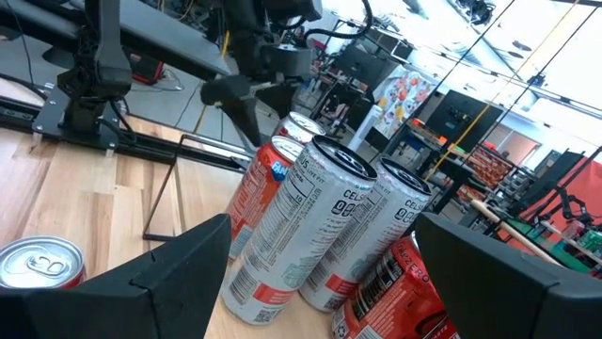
Operator: In a pixel editor, which arrow, left or right, would you hold to drag a marker placed on the red can at column 277, row 154 over to the Coke can at column 40, row 259?
Robot: left
Operator: If this picture were rotated 90 degrees counterclockwise, which of the Coke can at column 40, row 259 or the silver can at column 331, row 178 would be further left?
Robot: the silver can
Operator: To protect a centred gripper from the Coke can at column 40, row 259, on which side should a bumper pad go, left or right?
Robot: left
